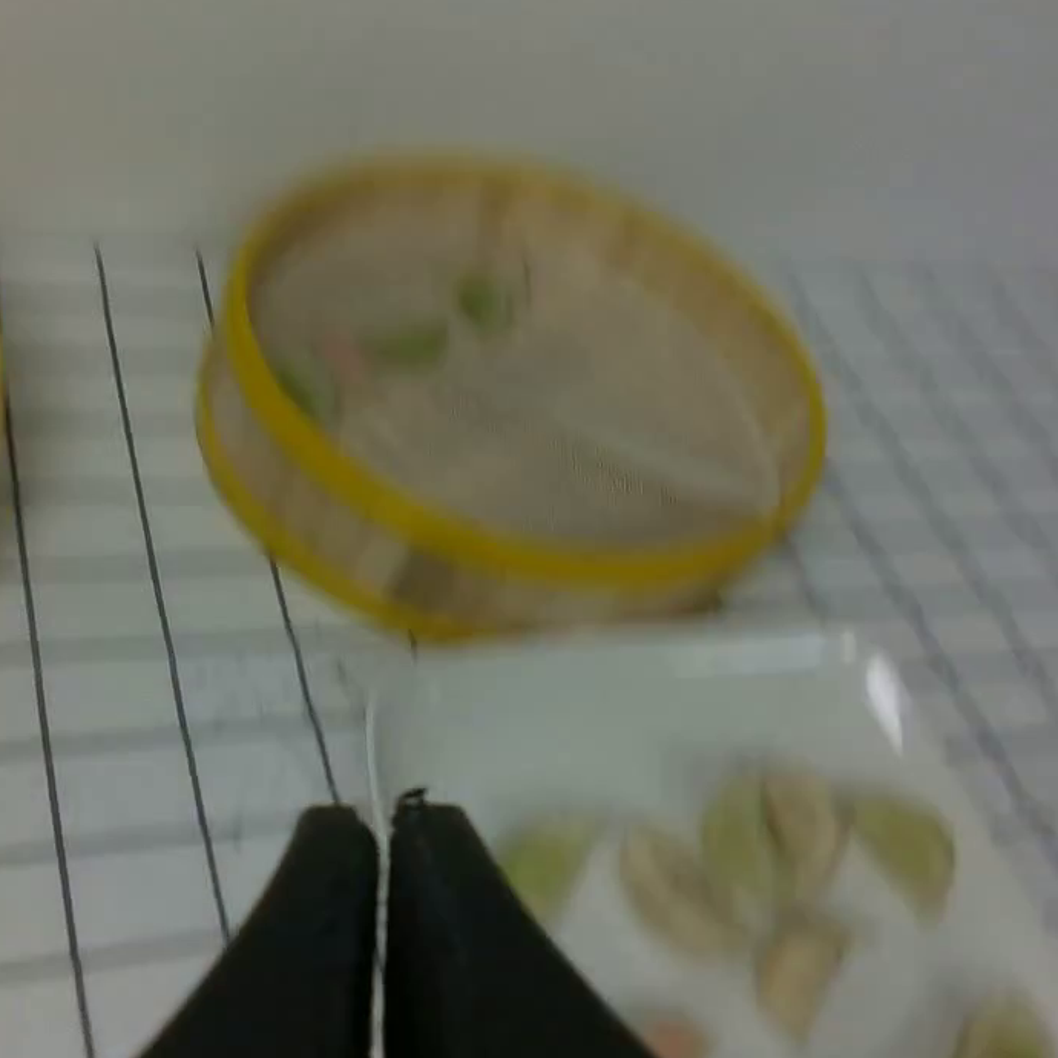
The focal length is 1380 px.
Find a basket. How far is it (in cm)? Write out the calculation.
Location: (515, 417)
Edge pixels: (200, 399), (821, 399)
Span in the image = 821 - 200 = 621 px
Physical span: about 26.5 cm
Depth = focal length * physical span / span in the image = 1380 * 26.5 / 621 = 58.9 cm
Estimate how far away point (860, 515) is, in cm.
65.7
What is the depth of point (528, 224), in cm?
66.6
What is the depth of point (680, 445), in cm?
60.6
